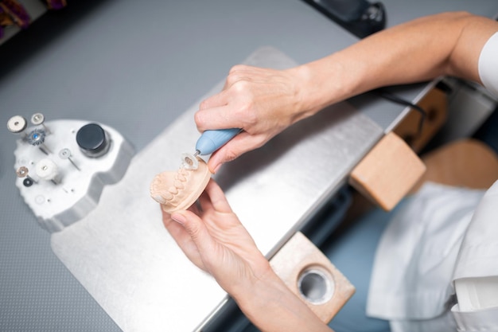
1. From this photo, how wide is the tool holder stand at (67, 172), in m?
0.126 meters
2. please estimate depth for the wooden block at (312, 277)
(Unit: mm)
650 millimeters
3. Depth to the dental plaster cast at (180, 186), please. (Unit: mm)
557 millimeters
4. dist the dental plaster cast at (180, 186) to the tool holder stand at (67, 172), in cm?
14.2 centimeters
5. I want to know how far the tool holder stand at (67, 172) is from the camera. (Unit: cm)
61.4 centimeters
